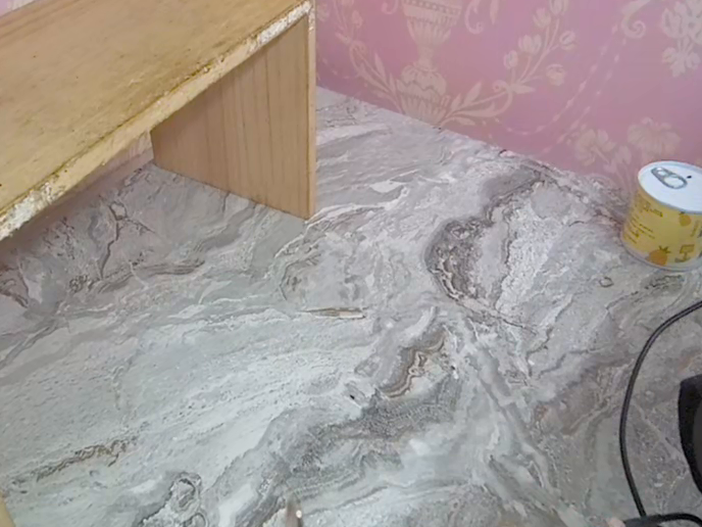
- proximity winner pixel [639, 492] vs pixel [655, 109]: Pixel [639, 492].
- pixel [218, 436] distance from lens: 504mm.
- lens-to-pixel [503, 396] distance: 542mm.
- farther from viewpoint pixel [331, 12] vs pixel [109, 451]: Pixel [331, 12].
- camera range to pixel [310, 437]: 506mm.
